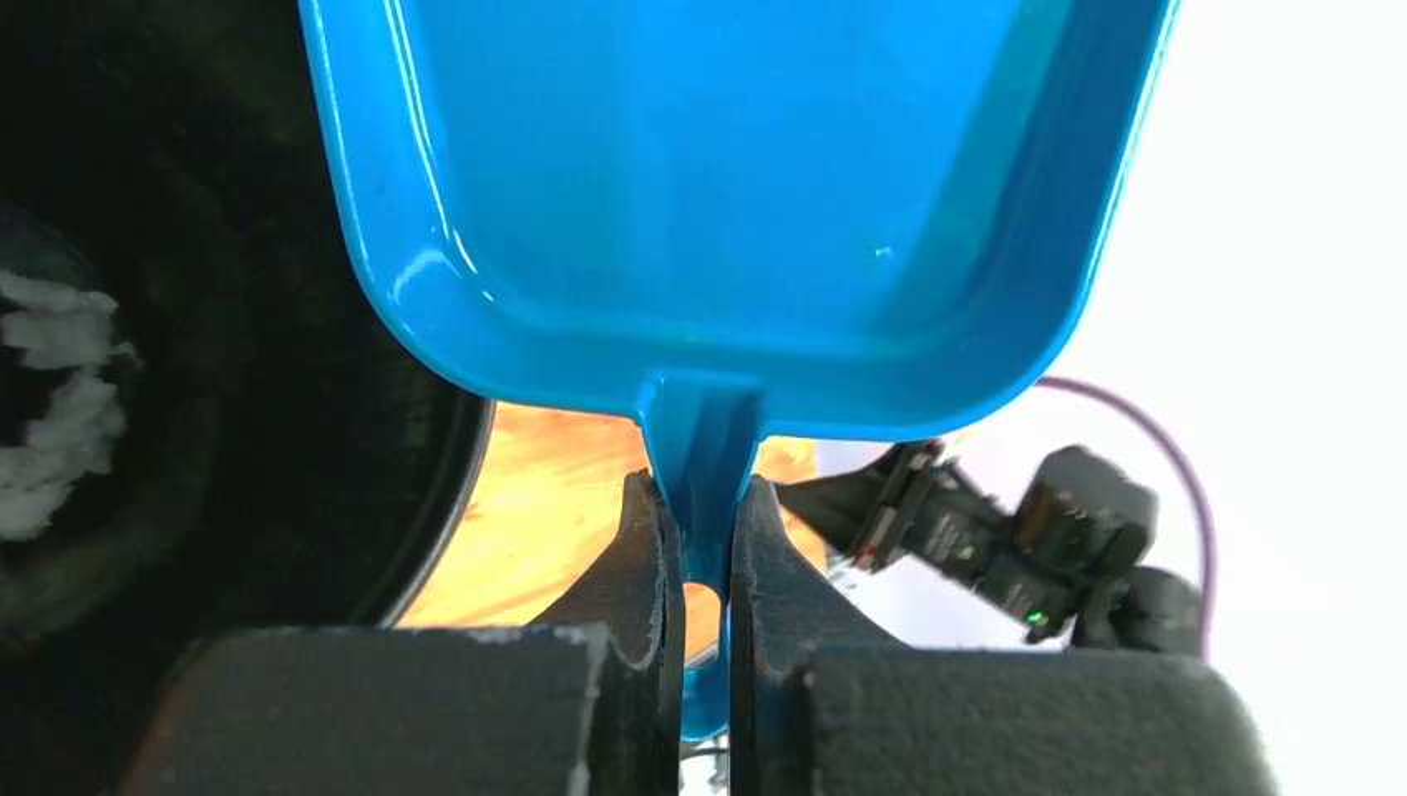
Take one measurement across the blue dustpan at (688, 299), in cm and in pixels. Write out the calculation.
Actual size: about 11.3 cm
Edge pixels: (370, 299), (1084, 299)
Apparent size = 1084 - 370 = 714 px
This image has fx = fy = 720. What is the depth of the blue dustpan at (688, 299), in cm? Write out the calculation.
Depth = focal length * actual size / apparent size = 720 * 11.3 / 714 = 11.4 cm
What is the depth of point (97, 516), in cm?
32.1
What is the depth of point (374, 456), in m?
0.25
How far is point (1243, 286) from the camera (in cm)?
69.8
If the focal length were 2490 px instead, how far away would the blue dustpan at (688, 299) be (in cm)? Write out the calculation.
Depth = focal length * actual size / apparent size = 2490 * 11.3 / 714 = 39.4 cm
